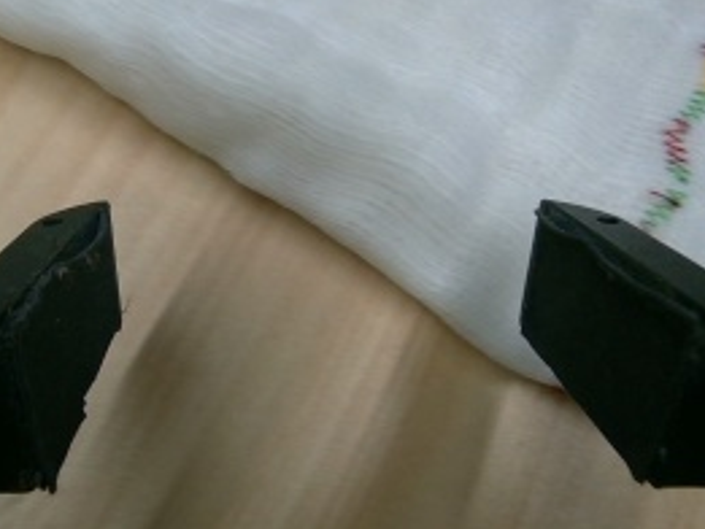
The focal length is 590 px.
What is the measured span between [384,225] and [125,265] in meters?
0.054

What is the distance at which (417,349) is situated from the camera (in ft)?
0.382

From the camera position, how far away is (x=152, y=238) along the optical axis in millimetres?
116

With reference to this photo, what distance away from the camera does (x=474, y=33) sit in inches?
5.67

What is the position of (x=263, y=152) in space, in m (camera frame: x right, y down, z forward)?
(-0.020, -0.024, 0.126)

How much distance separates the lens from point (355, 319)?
0.117 m

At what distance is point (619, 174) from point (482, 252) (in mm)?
39

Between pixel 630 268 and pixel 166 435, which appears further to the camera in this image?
pixel 166 435

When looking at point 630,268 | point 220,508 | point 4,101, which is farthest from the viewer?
point 4,101

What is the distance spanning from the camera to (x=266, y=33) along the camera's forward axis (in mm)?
138

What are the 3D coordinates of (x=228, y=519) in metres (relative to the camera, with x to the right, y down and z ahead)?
(-0.022, 0.044, 0.100)

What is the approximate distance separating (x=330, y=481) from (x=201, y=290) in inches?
1.71

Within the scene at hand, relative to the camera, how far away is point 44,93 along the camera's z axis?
12.5cm

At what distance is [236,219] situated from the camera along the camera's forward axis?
0.121 meters

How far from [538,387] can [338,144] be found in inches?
2.53

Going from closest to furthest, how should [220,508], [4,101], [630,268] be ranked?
[630,268] < [220,508] < [4,101]

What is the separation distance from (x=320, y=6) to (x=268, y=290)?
0.244ft

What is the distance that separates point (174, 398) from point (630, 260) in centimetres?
7.8

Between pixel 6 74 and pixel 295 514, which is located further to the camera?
pixel 6 74

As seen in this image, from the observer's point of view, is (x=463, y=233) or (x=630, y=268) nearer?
(x=630, y=268)

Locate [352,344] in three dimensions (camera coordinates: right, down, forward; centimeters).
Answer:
(0.0, 1.5, 11.5)

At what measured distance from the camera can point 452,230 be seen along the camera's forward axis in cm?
12.4

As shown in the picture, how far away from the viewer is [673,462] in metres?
0.074
